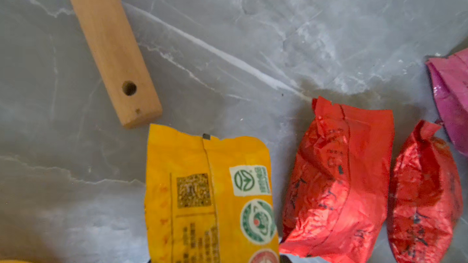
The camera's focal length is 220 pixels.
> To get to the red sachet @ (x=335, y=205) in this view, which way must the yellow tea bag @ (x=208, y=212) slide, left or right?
Right
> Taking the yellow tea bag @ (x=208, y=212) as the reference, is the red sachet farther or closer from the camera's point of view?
Farther
